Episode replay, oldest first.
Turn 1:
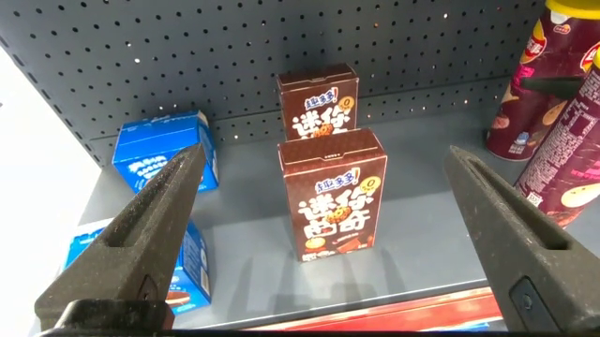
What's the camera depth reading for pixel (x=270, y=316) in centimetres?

32 centimeters

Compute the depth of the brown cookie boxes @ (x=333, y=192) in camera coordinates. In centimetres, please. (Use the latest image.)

30 centimeters

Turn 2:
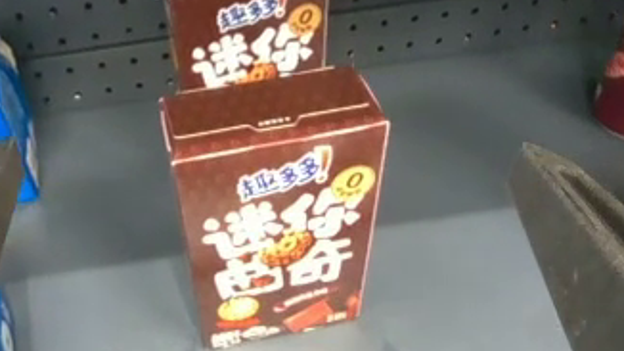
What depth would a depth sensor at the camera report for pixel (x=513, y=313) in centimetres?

38 centimeters

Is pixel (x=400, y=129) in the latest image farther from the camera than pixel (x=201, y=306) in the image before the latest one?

yes

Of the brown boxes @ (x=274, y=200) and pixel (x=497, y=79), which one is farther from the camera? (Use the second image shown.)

pixel (x=497, y=79)

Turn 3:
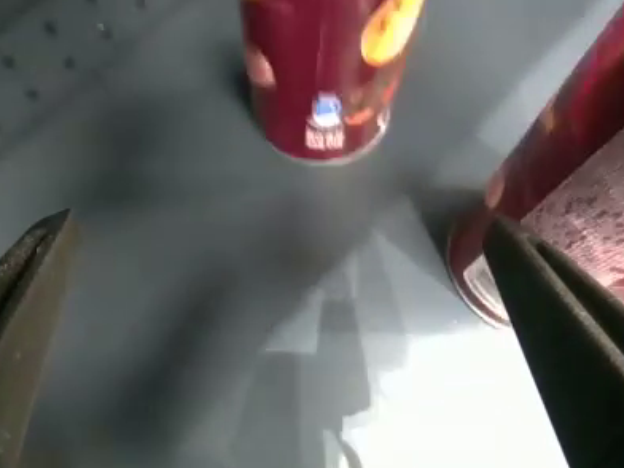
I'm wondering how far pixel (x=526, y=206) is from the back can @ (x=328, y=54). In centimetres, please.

8 centimeters

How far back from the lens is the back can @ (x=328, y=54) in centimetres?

18 centimeters

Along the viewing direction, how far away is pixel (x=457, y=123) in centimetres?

26 centimeters

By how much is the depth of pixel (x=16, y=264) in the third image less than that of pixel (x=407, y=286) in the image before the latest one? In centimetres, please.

29 centimeters

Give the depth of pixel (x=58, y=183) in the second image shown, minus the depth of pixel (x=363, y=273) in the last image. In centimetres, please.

20 centimeters

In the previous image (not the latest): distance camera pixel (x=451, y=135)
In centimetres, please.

48 centimeters

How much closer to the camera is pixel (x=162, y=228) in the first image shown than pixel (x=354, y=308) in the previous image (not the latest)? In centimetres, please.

28 centimeters

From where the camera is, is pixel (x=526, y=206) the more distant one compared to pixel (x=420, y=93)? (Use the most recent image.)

no

